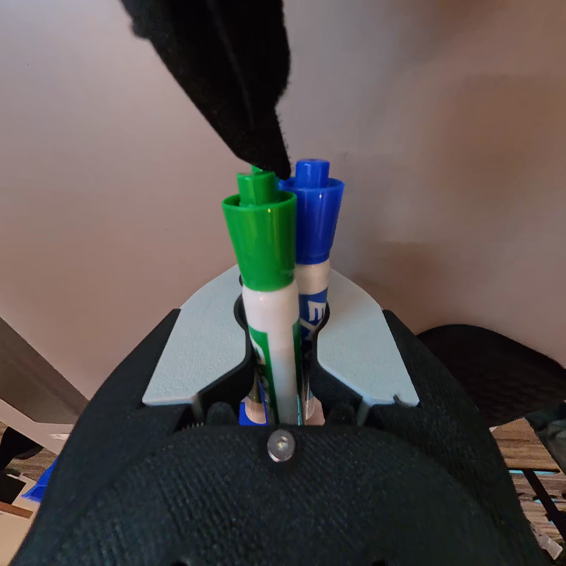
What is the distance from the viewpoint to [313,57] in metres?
0.111

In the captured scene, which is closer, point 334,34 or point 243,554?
point 243,554

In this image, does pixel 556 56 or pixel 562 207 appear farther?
pixel 562 207

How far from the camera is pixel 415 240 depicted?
16.3 centimetres

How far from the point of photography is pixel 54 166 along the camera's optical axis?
0.146 metres

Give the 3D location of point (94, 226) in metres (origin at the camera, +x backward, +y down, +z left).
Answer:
(-0.170, -0.040, 0.135)

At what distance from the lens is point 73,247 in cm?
18.1

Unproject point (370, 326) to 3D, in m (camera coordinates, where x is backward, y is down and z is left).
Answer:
(-0.086, 0.016, -0.032)

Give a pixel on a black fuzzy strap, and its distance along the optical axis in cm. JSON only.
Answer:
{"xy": [239, 91], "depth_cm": 4.1}

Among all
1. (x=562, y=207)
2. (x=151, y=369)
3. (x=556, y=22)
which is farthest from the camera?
(x=562, y=207)

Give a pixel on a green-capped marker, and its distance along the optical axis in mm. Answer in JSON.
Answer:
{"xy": [260, 245], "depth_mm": 56}

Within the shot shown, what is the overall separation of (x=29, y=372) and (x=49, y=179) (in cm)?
28.3

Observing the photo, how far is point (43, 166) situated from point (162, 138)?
0.081 m

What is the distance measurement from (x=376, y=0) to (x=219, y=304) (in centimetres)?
14.3

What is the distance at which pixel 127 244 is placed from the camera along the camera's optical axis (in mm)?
177

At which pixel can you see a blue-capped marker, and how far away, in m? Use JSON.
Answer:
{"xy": [315, 220], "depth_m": 0.066}

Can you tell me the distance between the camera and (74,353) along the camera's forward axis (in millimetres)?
266

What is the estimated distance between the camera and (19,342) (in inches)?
10.19

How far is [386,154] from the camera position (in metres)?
0.133

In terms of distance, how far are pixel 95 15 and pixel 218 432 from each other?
0.577 feet
